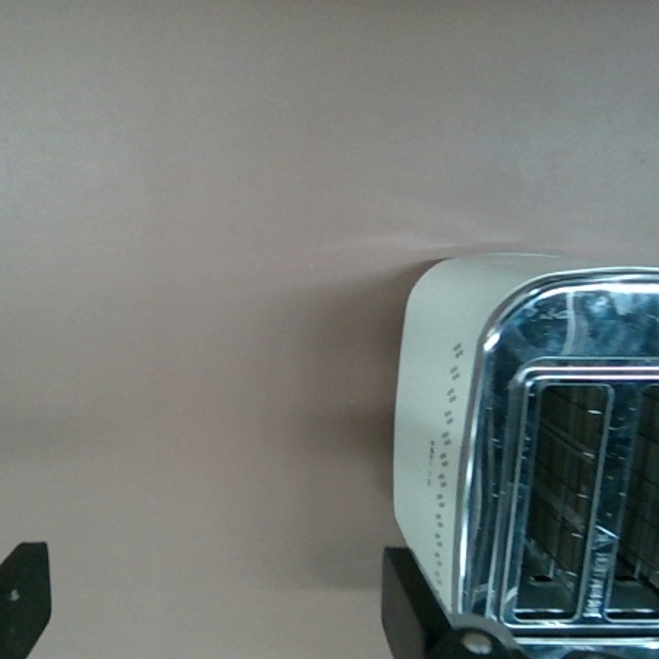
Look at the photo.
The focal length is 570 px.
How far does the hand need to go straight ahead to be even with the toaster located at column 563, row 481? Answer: About 6.4 inches along the axis.
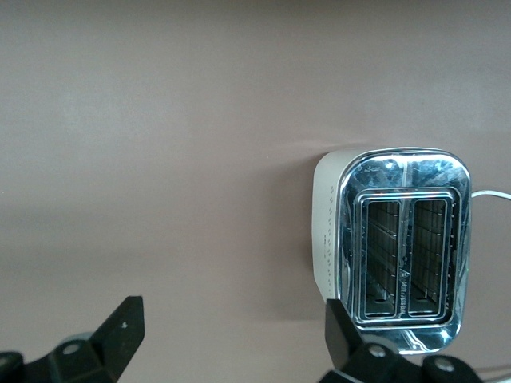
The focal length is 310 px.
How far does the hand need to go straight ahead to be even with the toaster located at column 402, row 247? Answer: About 7.4 inches along the axis.
